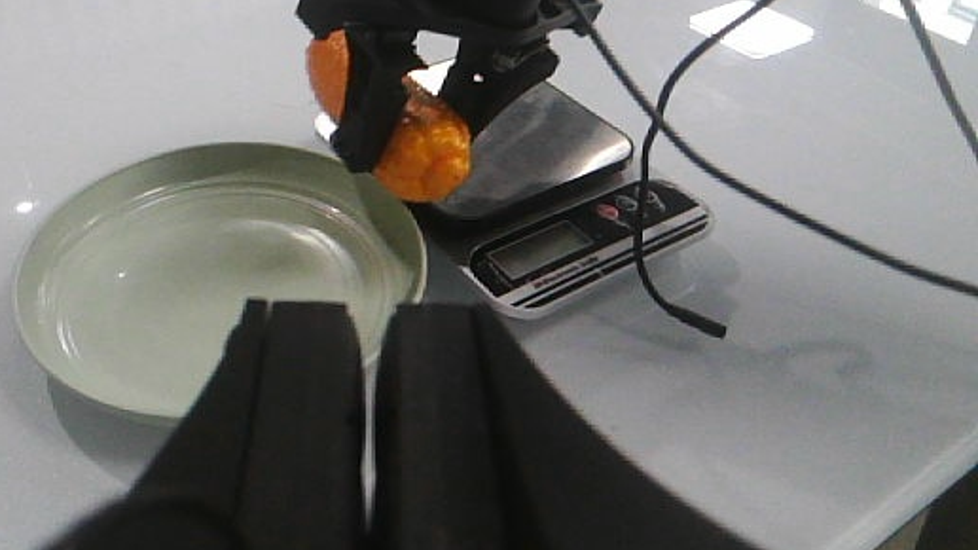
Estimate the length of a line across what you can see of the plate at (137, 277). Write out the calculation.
Physical size ~ 19.3 cm
Edge pixels: (19, 330), (410, 216)
Apparent size = sqrt((410 - 19)**2 + (330 - 216)**2) = 407 px
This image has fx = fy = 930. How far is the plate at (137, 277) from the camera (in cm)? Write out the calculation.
Distance = focal length * physical size / apparent size = 930 * 19.3 / 407 = 44.1 cm
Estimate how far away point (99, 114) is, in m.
0.610
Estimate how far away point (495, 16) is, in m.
0.383
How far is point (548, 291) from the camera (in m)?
0.448
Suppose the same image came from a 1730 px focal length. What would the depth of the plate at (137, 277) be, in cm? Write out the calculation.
Distance = focal length * physical size / apparent size = 1730 * 19.3 / 407 = 82.0 cm
